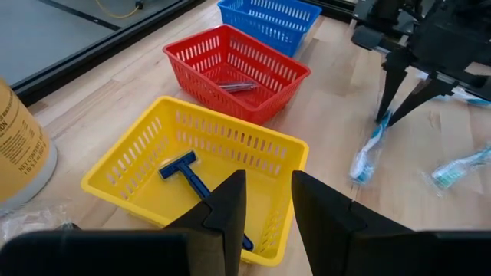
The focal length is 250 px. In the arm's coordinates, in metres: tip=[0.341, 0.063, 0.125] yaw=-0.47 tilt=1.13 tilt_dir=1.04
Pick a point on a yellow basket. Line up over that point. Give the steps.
Yellow basket: pixel (138, 165)
Where the gripper would land: (248, 248)
Error right in the picture ≈ -0.100 m
Error up in the picture ≈ 0.082 m
Picture right, in the arm's axes = (cos(yaw), sin(yaw)) = (cos(-0.47), sin(-0.47)) = (0.892, -0.453)
Picture up, in the arm's axes = (-sin(yaw), cos(yaw)) = (0.453, 0.892)
Move = error right × picture right + error up × picture up = -0.100 × (0.892, -0.453) + 0.082 × (0.453, 0.892) = (-0.052, 0.118) m
Goal = tip + move = (0.341, 0.063) + (-0.052, 0.118) = (0.289, 0.181) m
Length of the move = √((-0.052)² + 0.118²) = 0.129 m
Lined up before moving (within 0.02 m)? 0.129 ≥ 0.02, so no
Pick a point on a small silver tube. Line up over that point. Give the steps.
Small silver tube: pixel (235, 87)
Where the gripper would land: (248, 248)
Error right in the picture ≈ -0.014 m
Error up in the picture ≈ 0.228 m
Picture right, in the arm's axes = (cos(yaw), sin(yaw)) = (cos(-0.47), sin(-0.47)) = (0.892, -0.453)
Picture up, in the arm's axes = (-sin(yaw), cos(yaw)) = (0.453, 0.892)
Move = error right × picture right + error up × picture up = -0.014 × (0.892, -0.453) + 0.228 × (0.453, 0.892) = (0.091, 0.210) m
Goal = tip + move = (0.341, 0.063) + (0.091, 0.210) = (0.432, 0.273) m
Length of the move = √(0.091² + 0.210²) = 0.229 m
Lined up before moving (within 0.02 m)? 0.229 ≥ 0.02, so no
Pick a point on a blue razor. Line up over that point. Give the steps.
Blue razor: pixel (192, 180)
Where the gripper would land: (248, 248)
Error right in the picture ≈ -0.050 m
Error up in the picture ≈ 0.073 m
Picture right, in the arm's axes = (cos(yaw), sin(yaw)) = (cos(-0.47), sin(-0.47)) = (0.892, -0.453)
Picture up, in the arm's axes = (-sin(yaw), cos(yaw)) = (0.453, 0.892)
Move = error right × picture right + error up × picture up = -0.050 × (0.892, -0.453) + 0.073 × (0.453, 0.892) = (-0.012, 0.088) m
Goal = tip + move = (0.341, 0.063) + (-0.012, 0.088) = (0.329, 0.151) m
Length of the move = √((-0.012)² + 0.088²) = 0.089 m
Lined up before moving (within 0.02 m)? 0.089 ≥ 0.02, so no
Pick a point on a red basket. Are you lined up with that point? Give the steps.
Red basket: pixel (268, 87)
Where the gripper would land: (248, 248)
Error right in the picture ≈ 0.032 m
Error up in the picture ≈ 0.239 m
Picture right, in the arm's axes = (cos(yaw), sin(yaw)) = (cos(-0.47), sin(-0.47)) = (0.892, -0.453)
Picture up, in the arm's axes = (-sin(yaw), cos(yaw)) = (0.453, 0.892)
Move = error right × picture right + error up × picture up = 0.032 × (0.892, -0.453) + 0.239 × (0.453, 0.892) = (0.137, 0.199) m
Goal = tip + move = (0.341, 0.063) + (0.137, 0.199) = (0.478, 0.262) m
Length of the move = √(0.137² + 0.199²) = 0.242 m
Lined up (within 0.02 m)? 0.242 ≥ 0.02, so no
